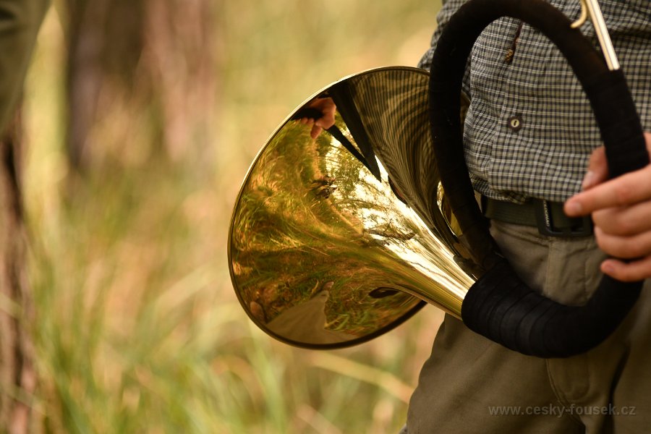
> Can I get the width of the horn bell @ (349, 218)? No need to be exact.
25 cm
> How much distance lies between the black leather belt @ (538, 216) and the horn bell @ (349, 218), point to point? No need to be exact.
22 cm
